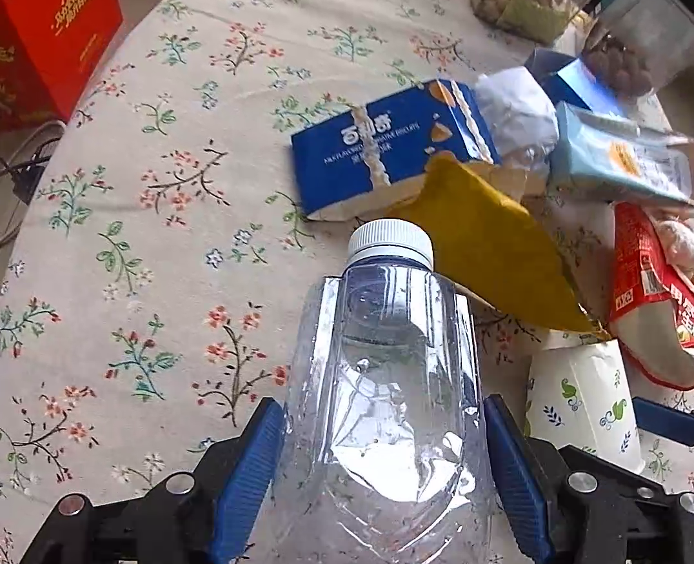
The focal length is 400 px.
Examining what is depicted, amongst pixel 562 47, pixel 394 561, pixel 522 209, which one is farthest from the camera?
pixel 562 47

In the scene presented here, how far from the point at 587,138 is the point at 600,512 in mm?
199

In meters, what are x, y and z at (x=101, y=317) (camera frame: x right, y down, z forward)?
(-0.132, 0.017, 0.184)

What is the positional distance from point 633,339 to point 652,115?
0.273 m

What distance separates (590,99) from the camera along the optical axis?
0.712 ft

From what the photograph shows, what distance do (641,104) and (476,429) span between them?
408 millimetres

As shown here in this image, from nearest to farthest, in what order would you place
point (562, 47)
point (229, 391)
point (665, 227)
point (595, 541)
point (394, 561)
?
point (595, 541) < point (394, 561) < point (229, 391) < point (665, 227) < point (562, 47)

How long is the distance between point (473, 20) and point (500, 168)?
199mm

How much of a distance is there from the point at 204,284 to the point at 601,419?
0.219 meters

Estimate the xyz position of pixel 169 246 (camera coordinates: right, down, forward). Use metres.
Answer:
(-0.096, -0.020, 0.200)

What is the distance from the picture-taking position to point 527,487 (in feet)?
0.231

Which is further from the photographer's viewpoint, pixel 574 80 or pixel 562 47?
pixel 562 47

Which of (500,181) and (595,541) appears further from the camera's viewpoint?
(500,181)

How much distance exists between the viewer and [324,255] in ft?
0.692

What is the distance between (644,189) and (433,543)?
0.734 ft

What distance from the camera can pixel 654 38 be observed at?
23.6 cm

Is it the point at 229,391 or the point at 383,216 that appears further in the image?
the point at 383,216

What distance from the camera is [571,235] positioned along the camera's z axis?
0.793 feet

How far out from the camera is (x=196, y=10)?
24.6 cm

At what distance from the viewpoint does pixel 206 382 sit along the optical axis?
186 millimetres

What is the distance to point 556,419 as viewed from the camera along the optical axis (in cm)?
18.0

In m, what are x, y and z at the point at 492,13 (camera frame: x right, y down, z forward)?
(0.124, -0.246, 0.283)

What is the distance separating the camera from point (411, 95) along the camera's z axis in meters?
0.191
